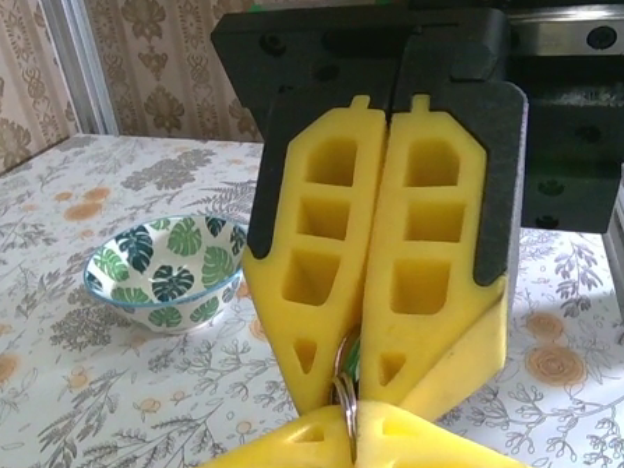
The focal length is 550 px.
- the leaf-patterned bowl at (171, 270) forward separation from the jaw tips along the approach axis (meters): 0.325
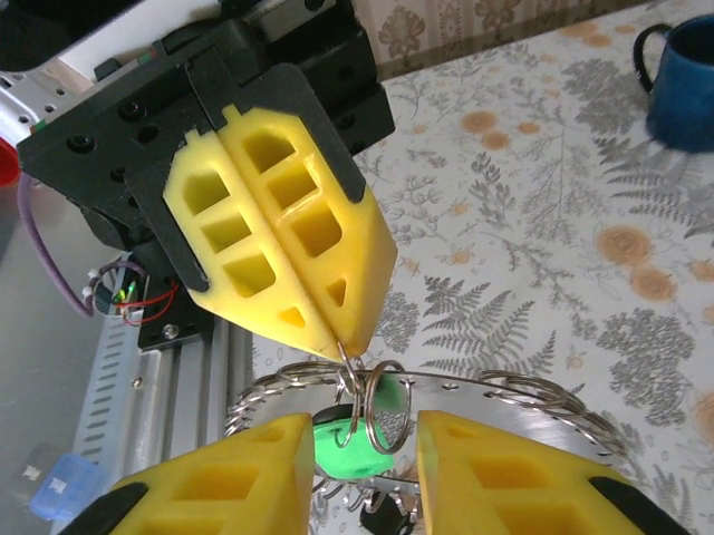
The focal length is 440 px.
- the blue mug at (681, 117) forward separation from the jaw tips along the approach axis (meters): 0.324
